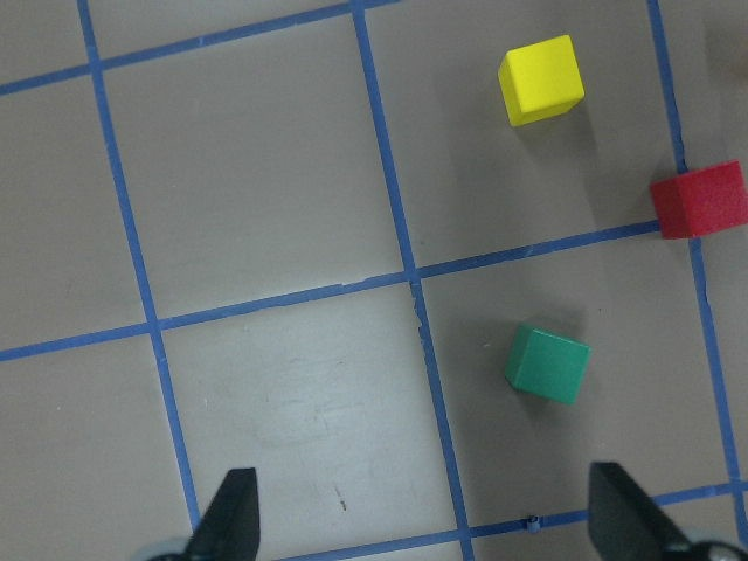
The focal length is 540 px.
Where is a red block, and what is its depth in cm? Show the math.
Position in the image: (703, 201)
Edge pixels: (693, 171), (709, 233)
Size in the image = sqrt((709 - 693)**2 + (233 - 171)**2) = 64 px
Physical size ~ 4.9 cm
Distance = focal length * physical size / size in the image = 540 * 4.9 / 64 = 41.3 cm
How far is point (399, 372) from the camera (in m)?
0.480
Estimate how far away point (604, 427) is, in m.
0.473
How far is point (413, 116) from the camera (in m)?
0.468
